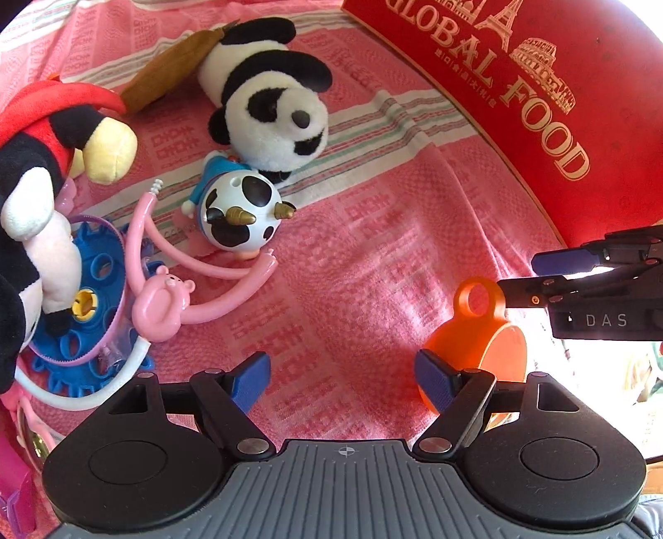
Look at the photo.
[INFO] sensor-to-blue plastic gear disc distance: 0.150 m.
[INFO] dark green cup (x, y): No dark green cup in view.
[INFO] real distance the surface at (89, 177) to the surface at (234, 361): 0.144 m.
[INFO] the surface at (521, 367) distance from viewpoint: 0.154 m.
